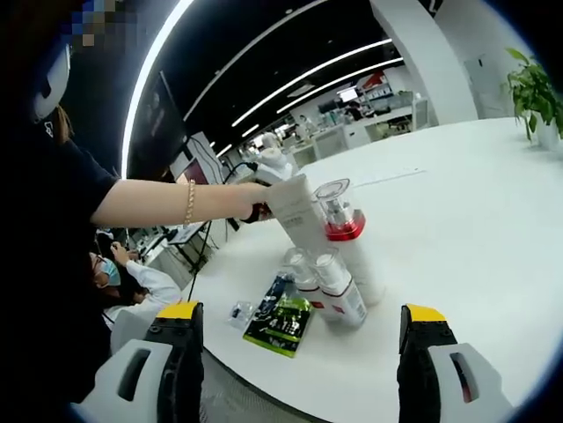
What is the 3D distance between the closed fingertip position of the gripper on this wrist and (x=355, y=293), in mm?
78

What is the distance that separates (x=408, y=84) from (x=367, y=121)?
3478mm

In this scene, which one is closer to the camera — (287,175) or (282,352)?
(282,352)

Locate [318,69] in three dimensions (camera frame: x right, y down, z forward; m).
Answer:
(0.645, -3.910, 3.614)

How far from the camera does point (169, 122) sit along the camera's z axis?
542 millimetres

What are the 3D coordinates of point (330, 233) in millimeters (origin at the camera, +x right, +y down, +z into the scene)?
(37, 13, 183)

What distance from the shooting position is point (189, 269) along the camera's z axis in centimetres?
172.0

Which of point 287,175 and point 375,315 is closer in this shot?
point 375,315

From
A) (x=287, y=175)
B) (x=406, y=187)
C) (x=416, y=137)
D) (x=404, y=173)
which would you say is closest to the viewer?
(x=287, y=175)

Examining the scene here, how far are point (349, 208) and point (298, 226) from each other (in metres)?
0.063

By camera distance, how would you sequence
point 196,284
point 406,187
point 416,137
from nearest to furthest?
point 406,187 < point 196,284 < point 416,137

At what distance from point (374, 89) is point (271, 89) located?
9.753 ft

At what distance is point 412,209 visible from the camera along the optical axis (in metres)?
0.332

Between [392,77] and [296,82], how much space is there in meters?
2.839

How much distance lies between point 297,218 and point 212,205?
0.144 metres

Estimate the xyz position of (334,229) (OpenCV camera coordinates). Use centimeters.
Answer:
(4.1, 1.0, 18.2)

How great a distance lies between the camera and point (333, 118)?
4557mm

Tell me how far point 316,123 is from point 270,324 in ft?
18.615

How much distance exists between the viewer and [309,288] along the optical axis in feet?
0.623

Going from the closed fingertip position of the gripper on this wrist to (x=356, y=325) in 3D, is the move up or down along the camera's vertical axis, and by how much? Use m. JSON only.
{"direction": "down", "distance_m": 0.077}

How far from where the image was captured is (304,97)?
474.1cm

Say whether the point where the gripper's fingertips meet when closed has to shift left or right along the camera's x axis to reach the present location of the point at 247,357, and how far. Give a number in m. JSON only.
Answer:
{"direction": "left", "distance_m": 0.082}

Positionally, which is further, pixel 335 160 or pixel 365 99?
pixel 365 99

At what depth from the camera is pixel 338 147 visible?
75.74 inches

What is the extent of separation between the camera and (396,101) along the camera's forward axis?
8.857ft

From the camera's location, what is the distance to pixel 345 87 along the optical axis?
4.298 m

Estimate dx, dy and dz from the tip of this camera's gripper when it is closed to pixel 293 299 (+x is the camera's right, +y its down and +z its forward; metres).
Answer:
(-0.011, 0.078, 0.164)
